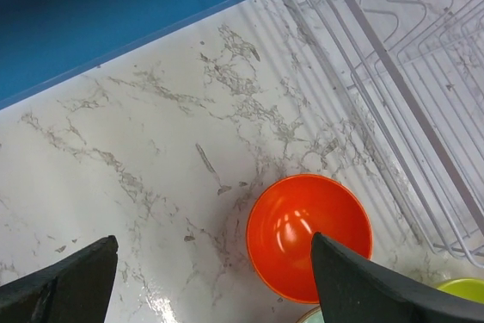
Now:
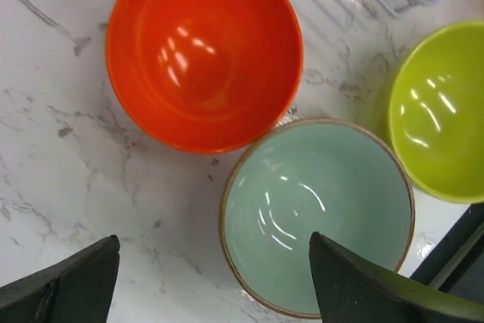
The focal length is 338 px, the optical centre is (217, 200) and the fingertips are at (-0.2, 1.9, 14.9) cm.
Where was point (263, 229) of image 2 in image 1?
out of view
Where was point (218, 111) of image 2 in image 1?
[300, 271]
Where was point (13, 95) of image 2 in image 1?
[167, 202]
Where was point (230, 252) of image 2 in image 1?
out of view
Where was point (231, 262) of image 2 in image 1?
out of view
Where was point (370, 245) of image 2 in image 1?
out of view
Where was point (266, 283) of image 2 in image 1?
out of view
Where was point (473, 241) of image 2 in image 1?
out of view
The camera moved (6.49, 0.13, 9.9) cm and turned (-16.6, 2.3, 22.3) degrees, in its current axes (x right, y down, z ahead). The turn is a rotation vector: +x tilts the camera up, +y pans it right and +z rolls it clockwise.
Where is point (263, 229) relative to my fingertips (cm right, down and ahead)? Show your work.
Match in image 1: out of view, so can't triangulate
Depth ~ 24.3 cm
Right of the camera = (x - centre x) * depth / focal length = (263 - 217) * 24.3 / 338 = 3.3 cm
Down from the camera = (y - centre y) * depth / focal length = (229 - 200) * 24.3 / 338 = 2.1 cm
From the fingertips = (right, down, depth) - fingertips = (3.3, 2.1, 24.3) - (-0.2, 1.9, 14.9) = (3.5, 0.2, 9.4) cm
Between the fingers? no
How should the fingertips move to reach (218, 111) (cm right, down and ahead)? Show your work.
Match in image 1: (300, 271)
Lens distortion: small
Without the rotation = (300, 271) rotated by (16.6, -2.3, -22.3) degrees = (287, 141)
Disparity in x = 287 - 218 = 69 px
Pixels from centre = 287 - 217 = 70 px
Depth = (focal length * move right - pixels from centre * move ahead) / disparity = (338 * 6.49 - 70 * 9.9) / 69 = (2193.62 - 693) / 69 = 1500.62 / 69 = 21.7 cm
Right of the camera = (x - centre x) * depth / focal length = (218 - 217) * 21.7 / 338 = 0.1 cm
Down from the camera = (y - centre y) * depth / focal length = (111 - 200) * 21.7 / 338 = -5.7 cm
From the fingertips = (right, down, depth) - fingertips = (0.1, -5.7, 21.7) - (-0.2, 1.9, 14.9) = (0.3, -7.6, 6.8) cm
Between the fingers? no
